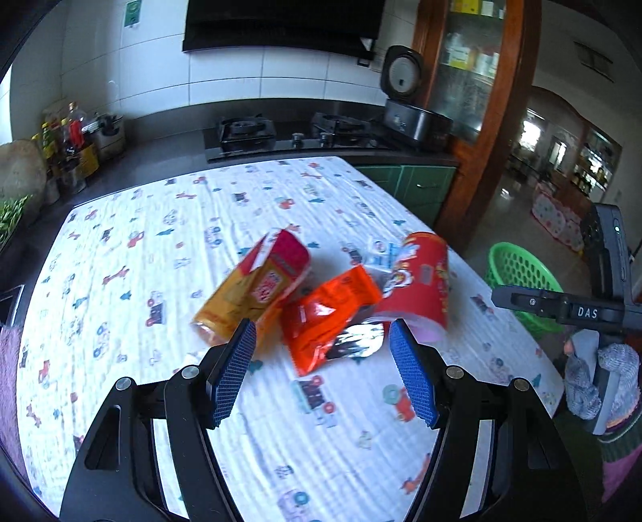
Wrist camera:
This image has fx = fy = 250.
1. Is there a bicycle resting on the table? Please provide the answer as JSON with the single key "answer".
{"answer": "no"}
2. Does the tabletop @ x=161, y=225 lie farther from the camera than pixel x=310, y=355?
Yes
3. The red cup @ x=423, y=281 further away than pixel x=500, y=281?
No
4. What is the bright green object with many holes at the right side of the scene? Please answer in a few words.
A plastic basket.
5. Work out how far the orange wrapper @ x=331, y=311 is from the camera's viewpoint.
241 mm
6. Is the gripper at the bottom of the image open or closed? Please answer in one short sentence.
The gripper is open.
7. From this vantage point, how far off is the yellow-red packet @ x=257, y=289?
221 mm
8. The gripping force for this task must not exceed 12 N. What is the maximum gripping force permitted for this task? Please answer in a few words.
12 N
